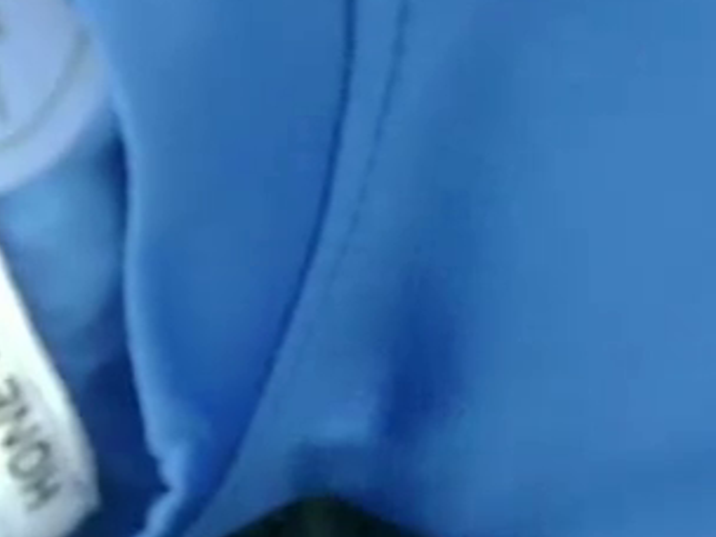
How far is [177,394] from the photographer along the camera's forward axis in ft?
0.376

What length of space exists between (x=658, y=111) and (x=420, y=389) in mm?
42

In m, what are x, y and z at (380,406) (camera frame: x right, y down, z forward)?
(0.003, 0.017, 0.130)

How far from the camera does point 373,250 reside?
0.403 ft

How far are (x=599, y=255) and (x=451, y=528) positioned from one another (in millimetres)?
40

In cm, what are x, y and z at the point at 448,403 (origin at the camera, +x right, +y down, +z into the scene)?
(1.1, 1.7, 12.9)

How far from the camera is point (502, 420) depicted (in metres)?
0.130

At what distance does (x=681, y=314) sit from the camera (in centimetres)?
12.6

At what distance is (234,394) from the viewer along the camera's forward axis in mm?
121

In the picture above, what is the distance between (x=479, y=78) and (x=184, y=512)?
0.191 ft

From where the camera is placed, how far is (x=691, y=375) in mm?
129

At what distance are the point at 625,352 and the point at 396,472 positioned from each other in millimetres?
32

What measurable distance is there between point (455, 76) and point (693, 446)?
0.056 meters

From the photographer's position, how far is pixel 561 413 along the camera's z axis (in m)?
0.130

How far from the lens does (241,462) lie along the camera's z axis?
12.9 cm

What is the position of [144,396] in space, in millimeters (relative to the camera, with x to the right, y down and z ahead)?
(-23, 14, 113)

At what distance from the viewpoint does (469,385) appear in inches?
5.04

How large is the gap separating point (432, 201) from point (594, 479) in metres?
0.043
